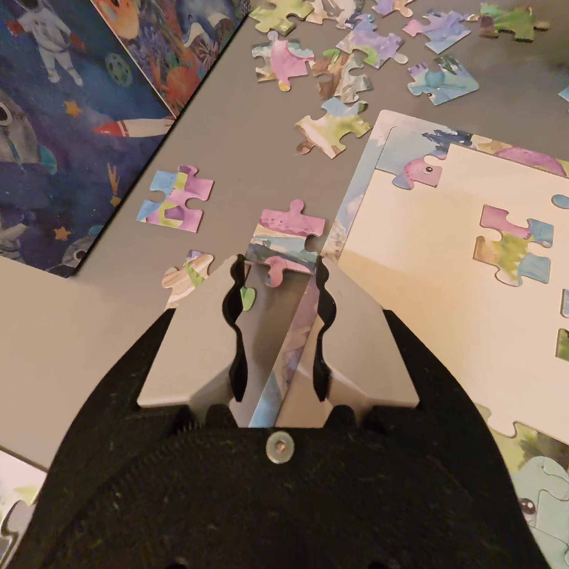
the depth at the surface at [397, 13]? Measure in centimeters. 23.2 cm
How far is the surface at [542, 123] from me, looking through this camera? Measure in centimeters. 19.3 cm
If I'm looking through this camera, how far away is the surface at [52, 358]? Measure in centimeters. 15.1 cm
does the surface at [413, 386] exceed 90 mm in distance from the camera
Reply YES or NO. NO
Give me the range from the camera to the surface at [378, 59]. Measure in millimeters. 215 mm
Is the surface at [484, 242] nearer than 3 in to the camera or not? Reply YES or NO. NO
